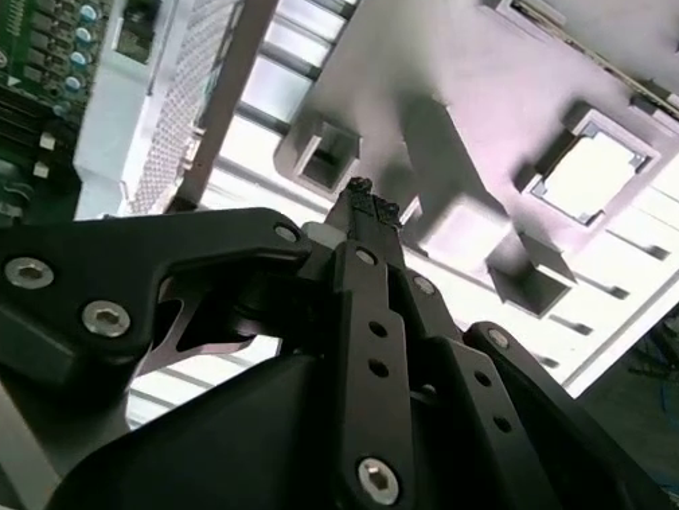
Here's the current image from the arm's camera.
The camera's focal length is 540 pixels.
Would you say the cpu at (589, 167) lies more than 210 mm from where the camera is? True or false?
true
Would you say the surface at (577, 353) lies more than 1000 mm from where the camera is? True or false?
false
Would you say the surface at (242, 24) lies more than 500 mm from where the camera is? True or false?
false
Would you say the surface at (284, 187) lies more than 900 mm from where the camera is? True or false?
false
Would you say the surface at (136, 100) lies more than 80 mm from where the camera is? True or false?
true
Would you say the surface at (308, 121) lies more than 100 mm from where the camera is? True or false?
true
